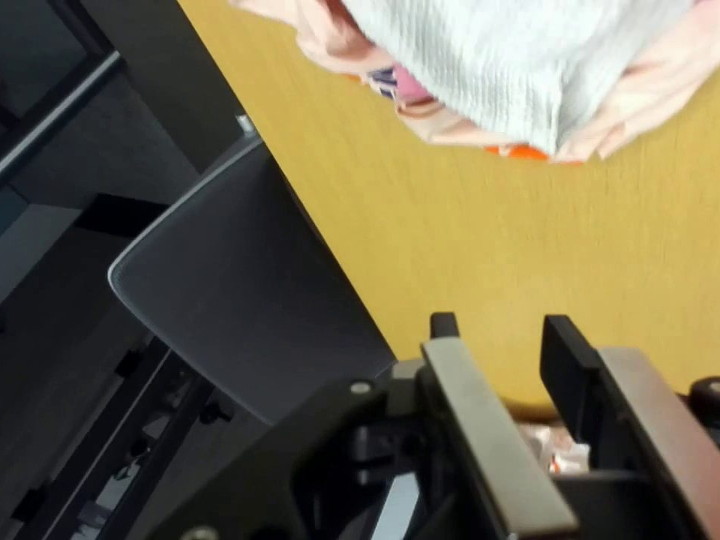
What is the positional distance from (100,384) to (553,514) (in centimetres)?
293.0

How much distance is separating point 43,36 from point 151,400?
1603 mm

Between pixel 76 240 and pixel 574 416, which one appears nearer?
pixel 574 416

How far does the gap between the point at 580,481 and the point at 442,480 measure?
0.087ft

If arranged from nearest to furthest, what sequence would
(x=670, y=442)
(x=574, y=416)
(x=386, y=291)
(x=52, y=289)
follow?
1. (x=670, y=442)
2. (x=574, y=416)
3. (x=386, y=291)
4. (x=52, y=289)

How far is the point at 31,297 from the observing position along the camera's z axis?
3.23 metres

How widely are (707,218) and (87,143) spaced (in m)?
3.09

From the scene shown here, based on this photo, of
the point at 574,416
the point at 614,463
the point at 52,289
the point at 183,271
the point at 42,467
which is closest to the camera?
the point at 614,463

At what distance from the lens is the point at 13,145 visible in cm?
201.3

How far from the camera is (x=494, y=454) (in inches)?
3.45

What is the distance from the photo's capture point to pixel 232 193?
2.058 feet

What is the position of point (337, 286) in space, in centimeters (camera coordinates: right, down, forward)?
(-3.3, 2.5, 85.0)

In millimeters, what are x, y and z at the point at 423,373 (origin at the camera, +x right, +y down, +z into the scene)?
(15, 24, 126)

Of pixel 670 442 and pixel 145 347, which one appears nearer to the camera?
pixel 670 442

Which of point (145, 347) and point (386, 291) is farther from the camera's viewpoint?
point (145, 347)

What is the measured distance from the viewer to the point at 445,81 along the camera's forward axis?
340 mm

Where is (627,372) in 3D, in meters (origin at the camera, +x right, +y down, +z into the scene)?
(0.060, 0.023, 0.120)

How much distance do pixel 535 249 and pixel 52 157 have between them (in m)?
3.38

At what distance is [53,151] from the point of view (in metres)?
3.21

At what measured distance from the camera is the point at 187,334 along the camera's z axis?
2.361 ft

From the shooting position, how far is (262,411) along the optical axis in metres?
0.87

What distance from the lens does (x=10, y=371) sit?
2.92 m

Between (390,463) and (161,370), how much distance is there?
9.019ft
